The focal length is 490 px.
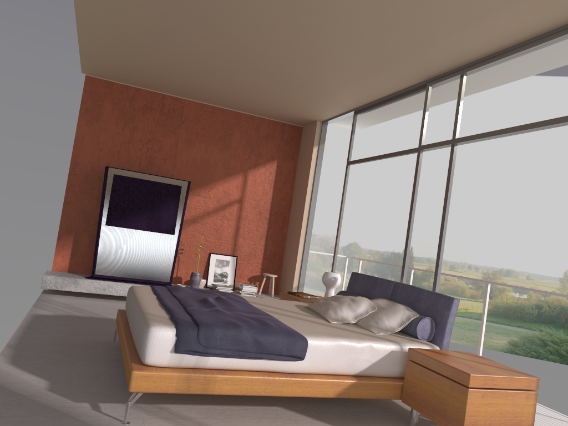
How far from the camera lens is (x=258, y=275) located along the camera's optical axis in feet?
26.7

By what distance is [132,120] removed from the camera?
24.3ft

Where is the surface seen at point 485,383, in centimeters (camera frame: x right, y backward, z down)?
(122, -298, 103)

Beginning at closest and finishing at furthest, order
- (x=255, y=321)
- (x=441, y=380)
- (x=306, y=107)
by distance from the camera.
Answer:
(x=441, y=380)
(x=255, y=321)
(x=306, y=107)

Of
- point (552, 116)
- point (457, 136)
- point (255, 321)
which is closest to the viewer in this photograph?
point (255, 321)

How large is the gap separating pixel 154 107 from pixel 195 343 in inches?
208

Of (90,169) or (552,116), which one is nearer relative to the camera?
(90,169)

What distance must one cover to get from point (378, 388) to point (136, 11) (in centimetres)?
401

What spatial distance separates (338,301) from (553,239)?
20754 millimetres

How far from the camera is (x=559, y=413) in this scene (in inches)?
165

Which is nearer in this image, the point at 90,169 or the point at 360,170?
the point at 90,169

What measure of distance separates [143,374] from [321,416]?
1.33 m

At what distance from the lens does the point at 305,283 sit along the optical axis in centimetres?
2508

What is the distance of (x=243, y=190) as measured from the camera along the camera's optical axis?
26.4 feet

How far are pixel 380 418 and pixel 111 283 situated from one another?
4430 millimetres

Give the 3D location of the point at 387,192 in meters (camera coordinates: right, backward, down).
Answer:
(5.10, -24.23, -1.00)

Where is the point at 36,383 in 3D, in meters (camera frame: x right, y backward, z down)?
(-1.66, -3.31, 1.14)

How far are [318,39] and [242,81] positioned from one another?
191 centimetres

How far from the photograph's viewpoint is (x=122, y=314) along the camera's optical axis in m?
4.47

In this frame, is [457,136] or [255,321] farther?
[457,136]

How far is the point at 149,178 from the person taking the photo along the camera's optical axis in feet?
23.4

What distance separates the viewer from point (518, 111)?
2271 centimetres

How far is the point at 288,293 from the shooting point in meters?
5.90
